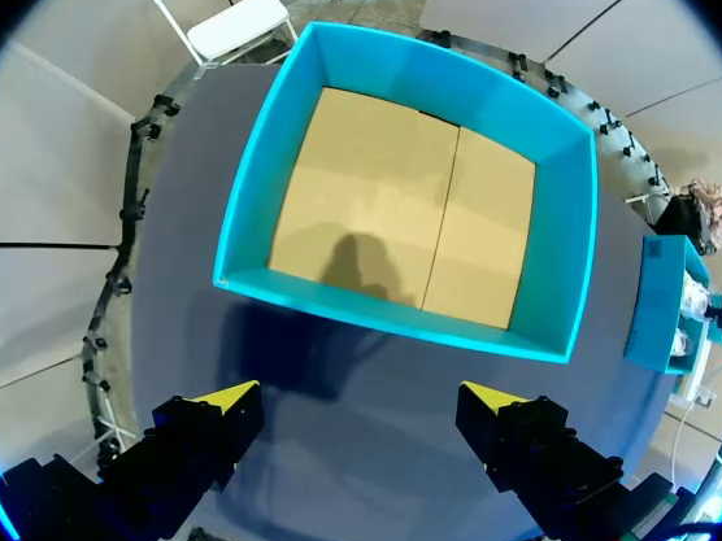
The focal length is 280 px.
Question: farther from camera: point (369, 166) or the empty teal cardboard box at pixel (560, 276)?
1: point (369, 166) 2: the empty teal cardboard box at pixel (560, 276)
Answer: 1

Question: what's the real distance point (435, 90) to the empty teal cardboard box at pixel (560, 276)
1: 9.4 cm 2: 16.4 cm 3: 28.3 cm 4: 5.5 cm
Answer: 3

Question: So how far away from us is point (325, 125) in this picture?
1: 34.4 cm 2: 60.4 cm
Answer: 1

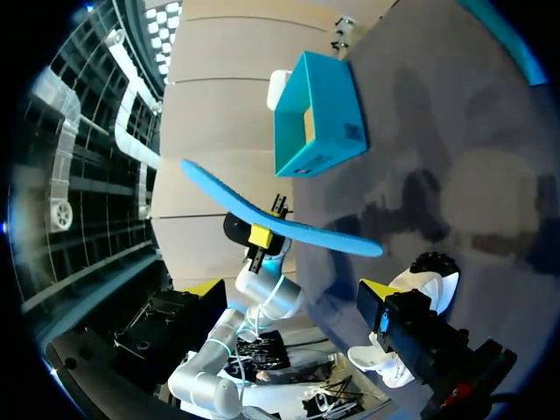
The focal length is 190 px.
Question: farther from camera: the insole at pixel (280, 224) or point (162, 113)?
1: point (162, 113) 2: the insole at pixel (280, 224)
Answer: 1

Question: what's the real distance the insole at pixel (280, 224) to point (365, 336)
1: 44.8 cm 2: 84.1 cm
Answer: 1

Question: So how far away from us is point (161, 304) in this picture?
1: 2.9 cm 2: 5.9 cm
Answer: 2

